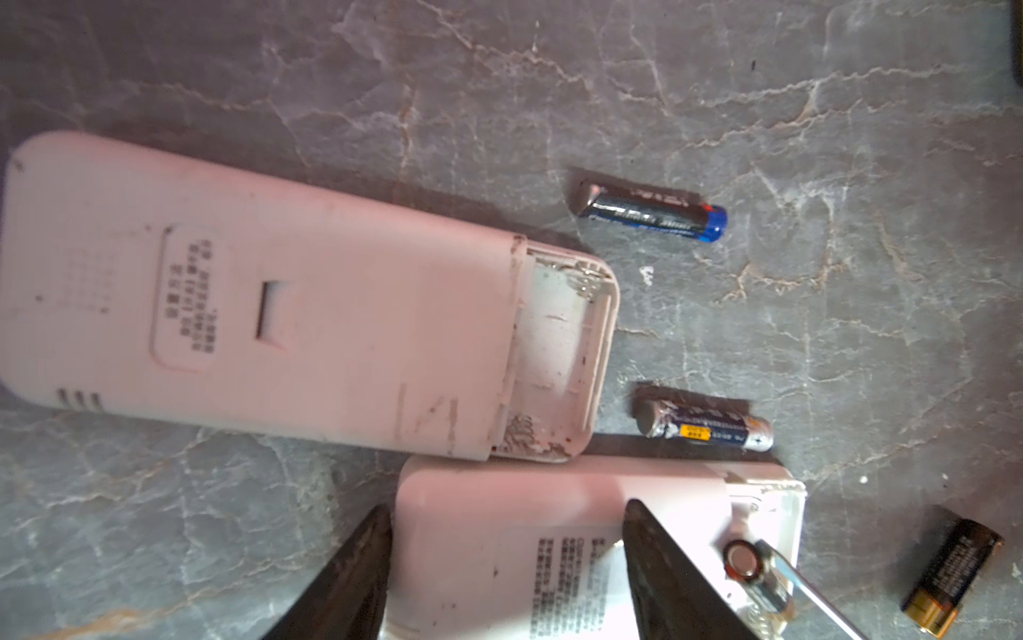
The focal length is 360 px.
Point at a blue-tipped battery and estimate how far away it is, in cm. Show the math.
Pixel: (650, 214)
Edges: (580, 196), (726, 226)
Apparent size = √((726 − 580)² + (226 − 196)²) = 149 px
Real size ≈ 4.3 cm
Distance from the camera = focal length × real size / apparent size = 360 × 4.3 / 149 = 10.4 cm
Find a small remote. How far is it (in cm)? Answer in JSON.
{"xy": [532, 487], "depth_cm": 9.3}
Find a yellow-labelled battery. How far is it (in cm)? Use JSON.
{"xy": [702, 431], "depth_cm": 10.6}
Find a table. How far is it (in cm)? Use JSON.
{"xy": [830, 139], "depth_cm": 11.5}
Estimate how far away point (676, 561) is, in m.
0.07
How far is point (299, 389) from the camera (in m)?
0.08
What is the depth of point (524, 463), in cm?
9.9
